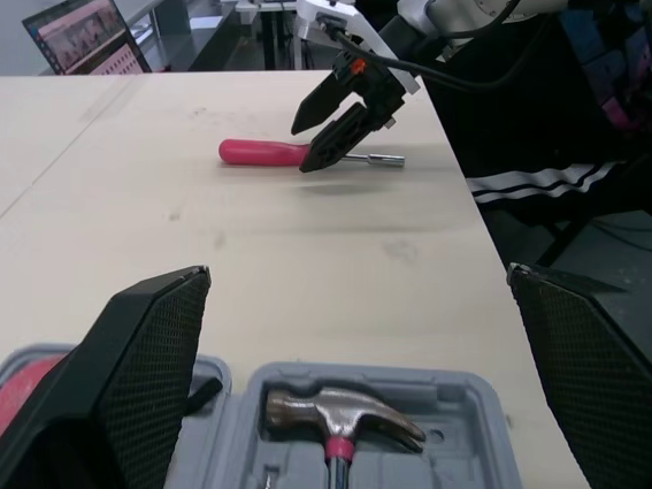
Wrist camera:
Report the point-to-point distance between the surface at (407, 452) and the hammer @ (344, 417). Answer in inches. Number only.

1.3

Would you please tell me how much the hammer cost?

I'm sorry, but the photo doesn't show what the hammer cost.

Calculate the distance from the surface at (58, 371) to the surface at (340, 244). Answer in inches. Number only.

10.7

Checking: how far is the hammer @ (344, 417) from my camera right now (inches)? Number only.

8.3

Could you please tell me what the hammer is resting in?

The hammer is in a grey molded case.

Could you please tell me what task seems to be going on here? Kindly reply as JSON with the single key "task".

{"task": "a robot arm is picking up or putting down a hand tool on a table"}

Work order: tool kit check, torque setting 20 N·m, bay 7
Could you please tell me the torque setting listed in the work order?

20 N·m

